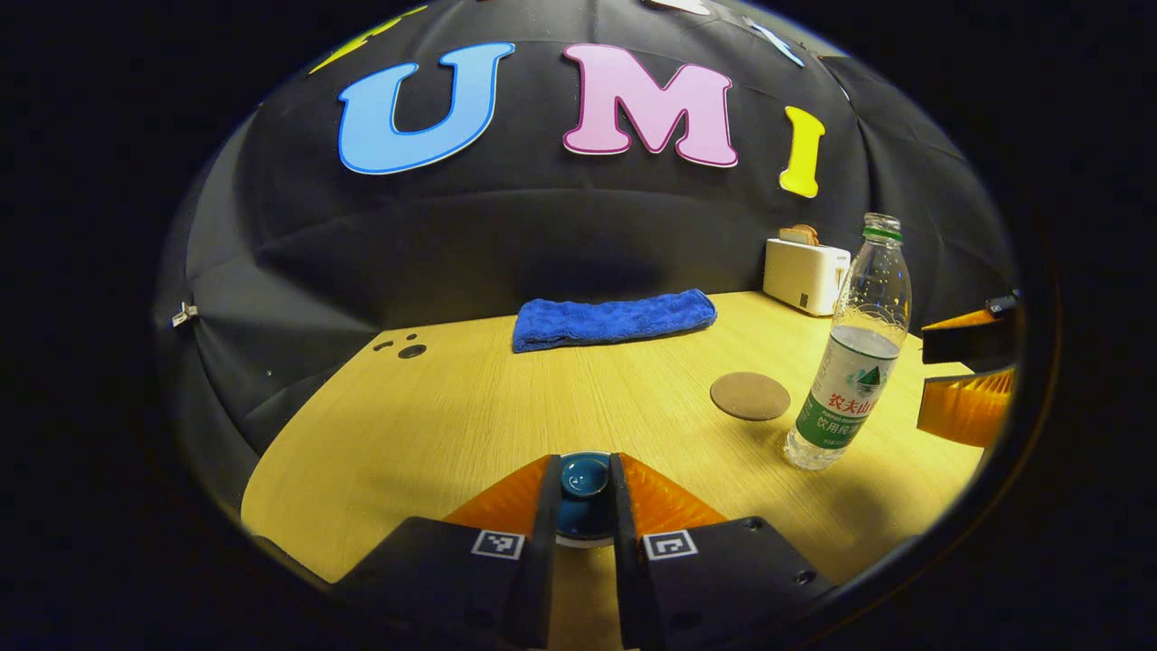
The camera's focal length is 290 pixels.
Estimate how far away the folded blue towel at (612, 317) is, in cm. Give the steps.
Actual size ≈ 33.3 cm
Opposite edges: (514, 327), (715, 308)
Size in the image = √((715 − 514)² + (327 − 308)²) = 202 px
Distance from the camera = focal length × actual size ÷ size in the image = 290 × 33.3 ÷ 202 = 47.8 cm
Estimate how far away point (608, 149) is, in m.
0.391
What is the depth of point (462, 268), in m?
0.484
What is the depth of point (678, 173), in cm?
43.2
